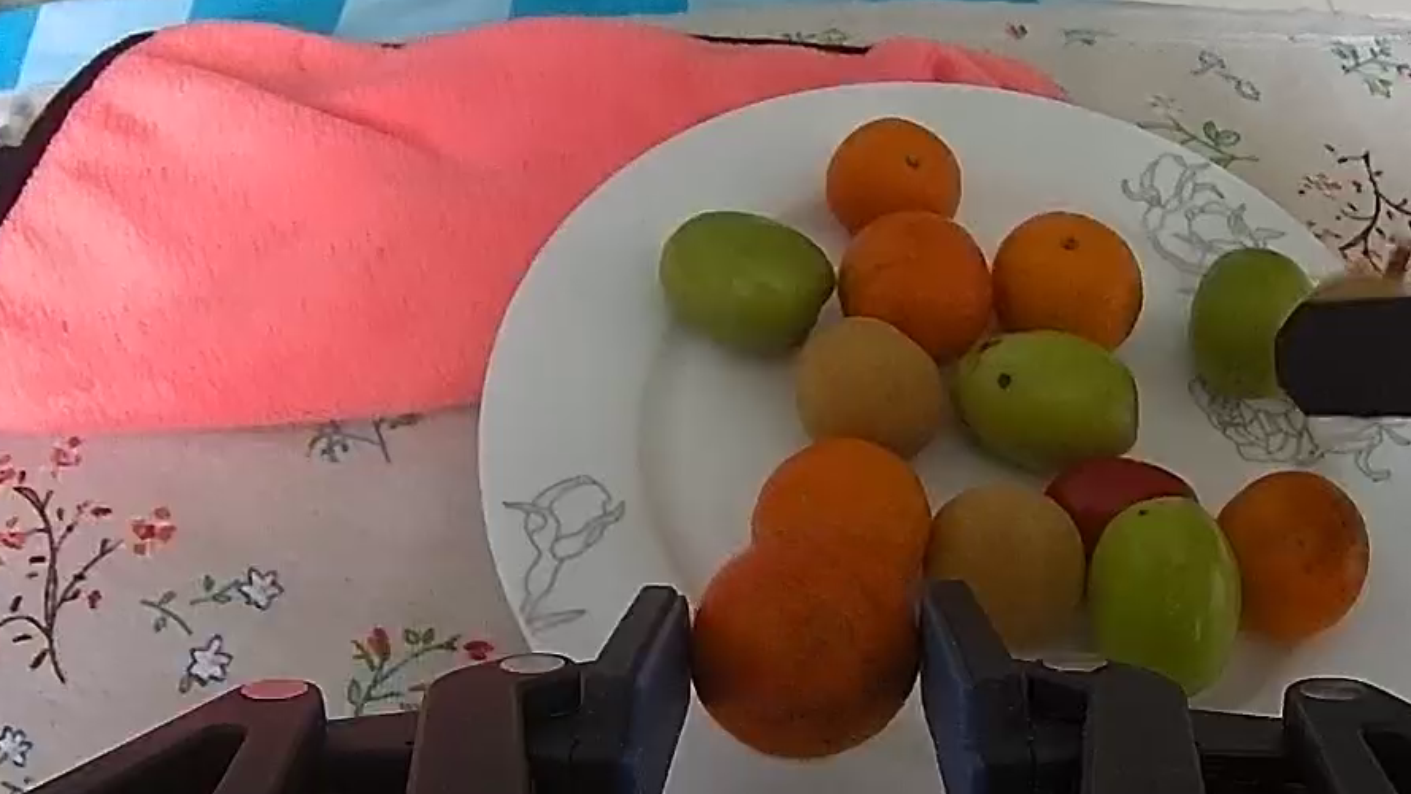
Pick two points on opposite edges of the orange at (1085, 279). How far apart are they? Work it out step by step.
True span: about 3.2 cm
Endpoints: (995, 263), (1141, 290)
Apparent span = sqrt((1141 - 995)^2 + (290 - 263)^2) = 148 px
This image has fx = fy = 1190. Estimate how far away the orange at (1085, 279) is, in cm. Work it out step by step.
Depth = focal length * true span / apparent span = 1190 * 3.2 / 148 = 25.7 cm
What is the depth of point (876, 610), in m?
0.136
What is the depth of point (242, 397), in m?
0.228
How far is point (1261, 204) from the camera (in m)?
0.284
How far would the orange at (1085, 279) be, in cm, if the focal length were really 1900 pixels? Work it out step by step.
Depth = focal length * true span / apparent span = 1900 * 3.2 / 148 = 41.1 cm
